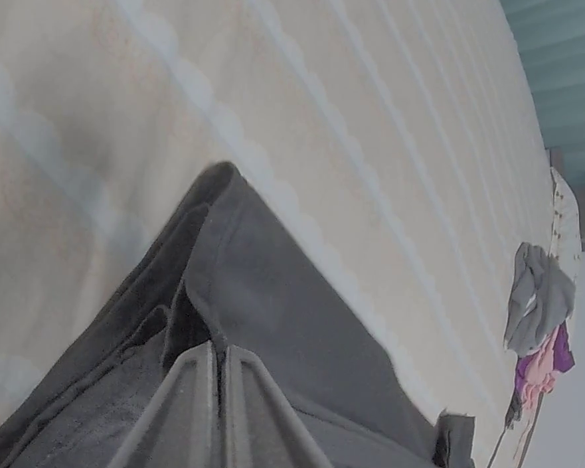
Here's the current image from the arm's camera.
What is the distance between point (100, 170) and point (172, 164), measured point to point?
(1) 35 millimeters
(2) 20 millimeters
1

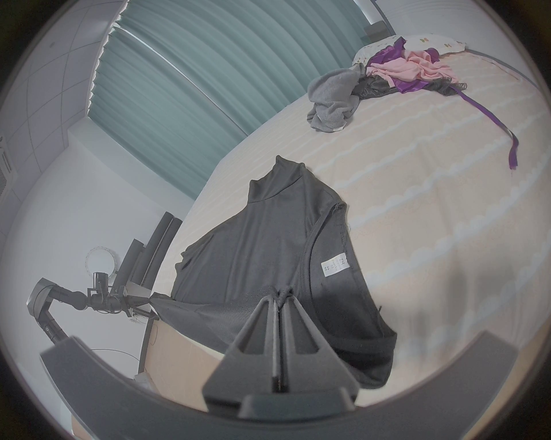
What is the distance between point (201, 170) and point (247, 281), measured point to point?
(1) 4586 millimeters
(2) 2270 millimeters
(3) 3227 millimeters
2

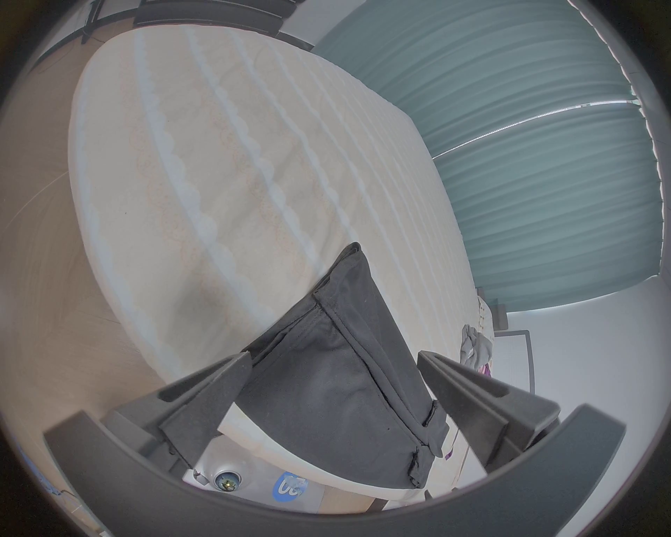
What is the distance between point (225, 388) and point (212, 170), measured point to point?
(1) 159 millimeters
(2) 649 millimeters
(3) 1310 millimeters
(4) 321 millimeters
1

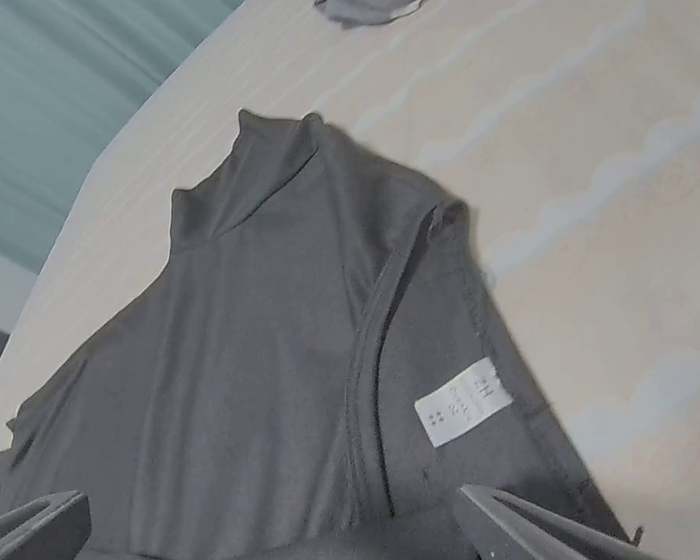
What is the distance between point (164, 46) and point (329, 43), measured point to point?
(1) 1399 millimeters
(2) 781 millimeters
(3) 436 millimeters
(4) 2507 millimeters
1

